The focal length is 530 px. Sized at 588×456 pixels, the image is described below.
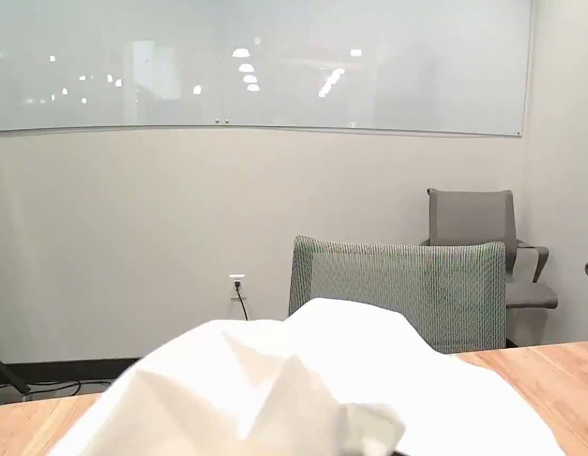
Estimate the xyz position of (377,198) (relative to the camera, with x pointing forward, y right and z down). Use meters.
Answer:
(2.529, 0.390, -0.156)

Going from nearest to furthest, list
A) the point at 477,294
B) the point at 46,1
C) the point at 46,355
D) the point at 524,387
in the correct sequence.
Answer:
the point at 524,387 < the point at 477,294 < the point at 46,1 < the point at 46,355

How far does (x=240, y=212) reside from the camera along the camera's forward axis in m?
2.50

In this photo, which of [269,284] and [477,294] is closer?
[477,294]

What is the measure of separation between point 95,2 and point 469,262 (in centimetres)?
207.9

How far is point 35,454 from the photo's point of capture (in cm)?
59.9

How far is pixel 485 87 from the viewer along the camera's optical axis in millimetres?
2506

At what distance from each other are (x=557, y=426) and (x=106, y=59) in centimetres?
234.5

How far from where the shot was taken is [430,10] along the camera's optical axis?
245.5 centimetres

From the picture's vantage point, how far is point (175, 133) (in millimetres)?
2444

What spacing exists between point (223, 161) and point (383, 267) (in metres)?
1.53

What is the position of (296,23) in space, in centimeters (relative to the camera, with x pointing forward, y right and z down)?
(242.5, 0.1, -91.1)

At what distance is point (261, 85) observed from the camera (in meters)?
2.45

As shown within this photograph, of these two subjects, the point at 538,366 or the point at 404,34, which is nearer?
the point at 538,366

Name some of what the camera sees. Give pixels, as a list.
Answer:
- tissue (294,415)

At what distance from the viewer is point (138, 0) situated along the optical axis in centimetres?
237.7

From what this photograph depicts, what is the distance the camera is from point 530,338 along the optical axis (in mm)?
2415

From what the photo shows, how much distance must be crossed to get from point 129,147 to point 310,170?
0.80m
